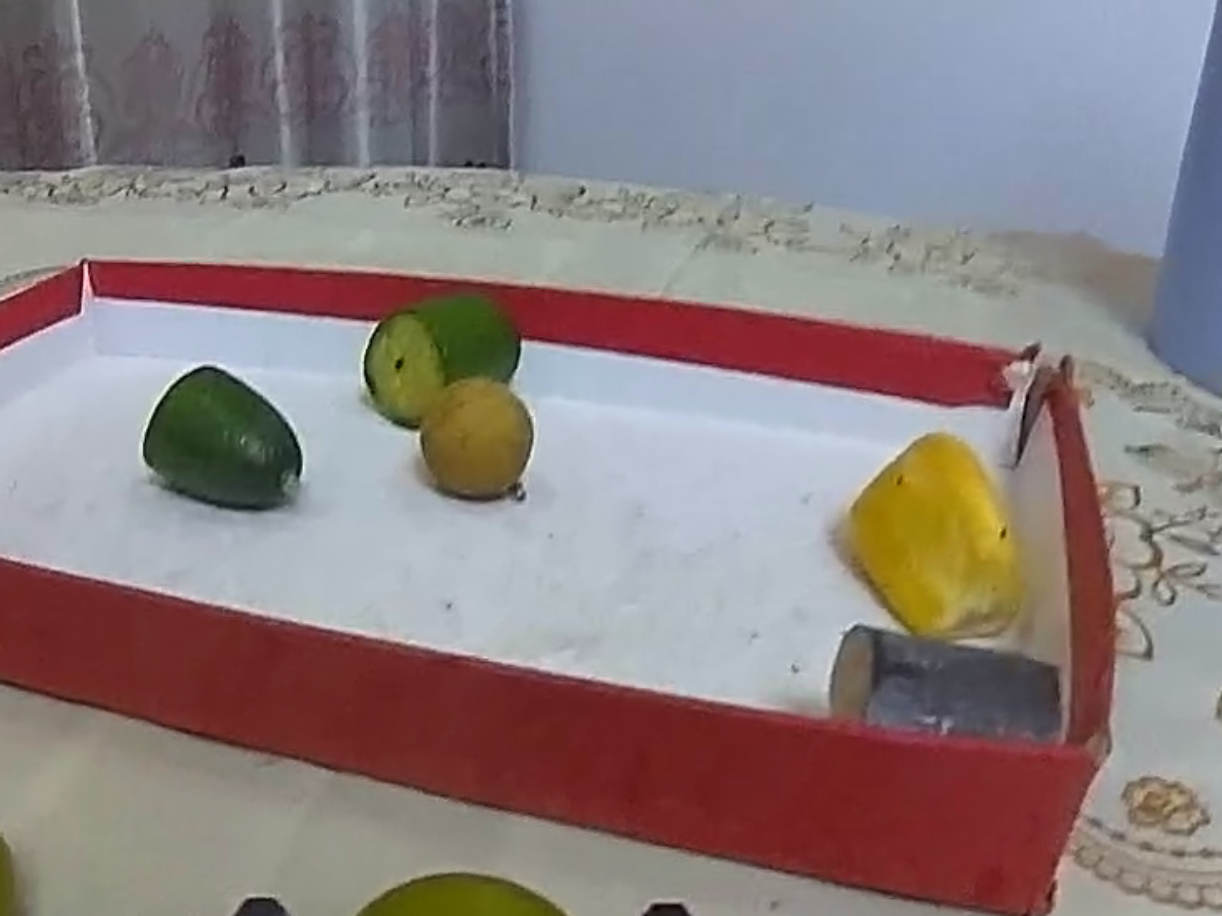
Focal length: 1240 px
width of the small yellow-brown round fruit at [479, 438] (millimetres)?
28 millimetres

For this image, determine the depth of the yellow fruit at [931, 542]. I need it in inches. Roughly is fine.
Approximately 10 inches.

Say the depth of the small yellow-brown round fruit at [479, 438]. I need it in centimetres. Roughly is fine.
Approximately 30 centimetres.

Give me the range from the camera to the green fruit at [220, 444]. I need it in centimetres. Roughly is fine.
I'd say 30 centimetres.

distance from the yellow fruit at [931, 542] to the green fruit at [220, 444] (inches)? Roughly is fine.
Just about 7 inches.

